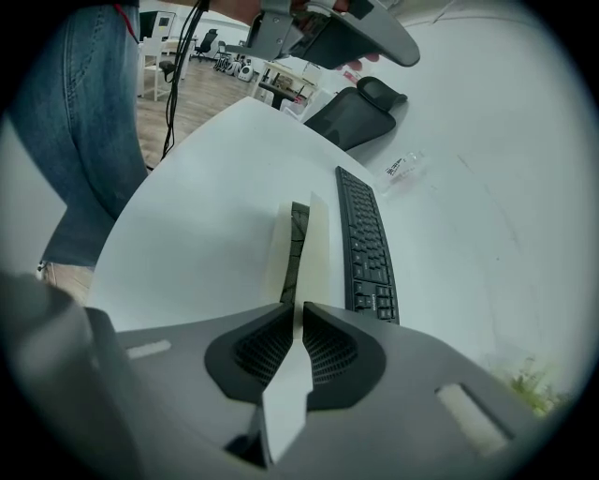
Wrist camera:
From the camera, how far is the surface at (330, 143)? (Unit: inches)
17 in.
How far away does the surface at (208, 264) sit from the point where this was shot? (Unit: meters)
0.12 m.
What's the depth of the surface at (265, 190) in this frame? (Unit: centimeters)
19 cm.
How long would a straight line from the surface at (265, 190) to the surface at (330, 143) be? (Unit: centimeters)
39 cm.
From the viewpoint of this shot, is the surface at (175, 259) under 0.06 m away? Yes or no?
No.
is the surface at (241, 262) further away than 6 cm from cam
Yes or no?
Yes.
